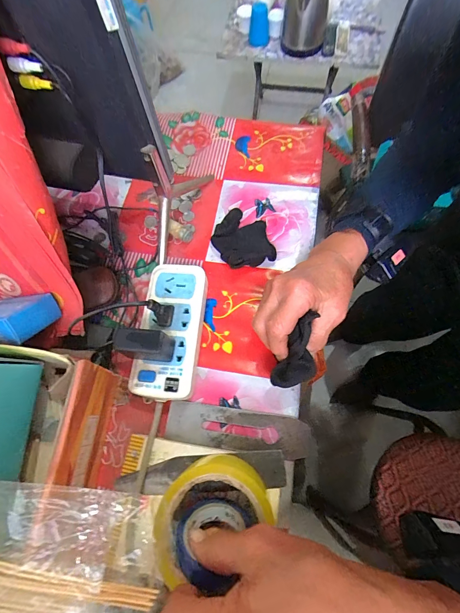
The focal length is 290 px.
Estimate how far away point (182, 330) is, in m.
0.35
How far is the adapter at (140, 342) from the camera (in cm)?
32.6
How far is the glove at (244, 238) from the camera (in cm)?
42.0
